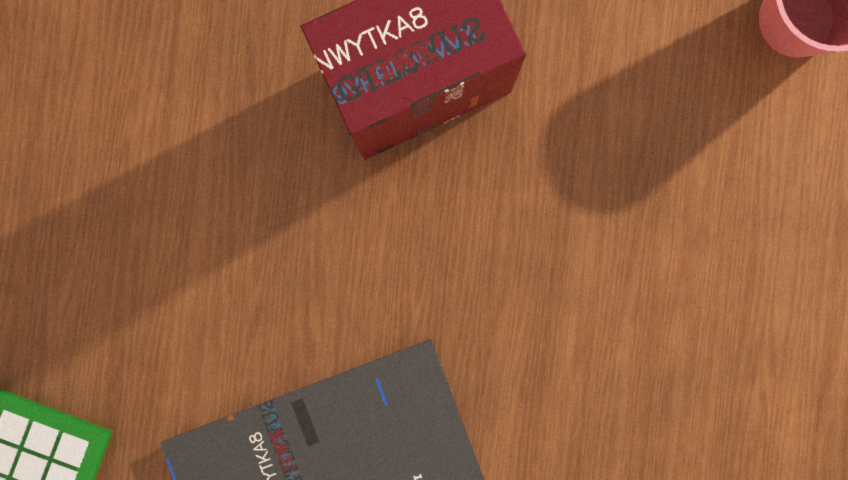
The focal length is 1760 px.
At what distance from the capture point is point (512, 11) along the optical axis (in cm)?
106.8

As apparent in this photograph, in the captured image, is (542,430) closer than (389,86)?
No

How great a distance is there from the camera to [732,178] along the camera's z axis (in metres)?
1.065

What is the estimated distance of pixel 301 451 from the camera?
104.8 cm

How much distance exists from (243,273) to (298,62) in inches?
5.19

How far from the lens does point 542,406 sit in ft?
3.485

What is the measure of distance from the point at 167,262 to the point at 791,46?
1.279 feet

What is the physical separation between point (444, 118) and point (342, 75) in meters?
0.154

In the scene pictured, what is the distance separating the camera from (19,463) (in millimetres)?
1046

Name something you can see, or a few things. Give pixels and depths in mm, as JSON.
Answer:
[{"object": "box", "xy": [413, 64], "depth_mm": 888}]

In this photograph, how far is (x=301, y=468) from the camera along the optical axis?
1048 mm

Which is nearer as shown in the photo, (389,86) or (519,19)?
(389,86)

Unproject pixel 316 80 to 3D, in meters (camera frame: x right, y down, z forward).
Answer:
(-0.065, -0.097, 1.068)

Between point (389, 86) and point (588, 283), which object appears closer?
point (389, 86)

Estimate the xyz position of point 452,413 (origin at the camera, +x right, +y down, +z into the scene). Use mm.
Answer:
(17, 103, 1049)

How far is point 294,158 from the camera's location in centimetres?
106.7

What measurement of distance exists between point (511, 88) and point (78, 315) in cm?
29.4

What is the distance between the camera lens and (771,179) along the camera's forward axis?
106.5 centimetres
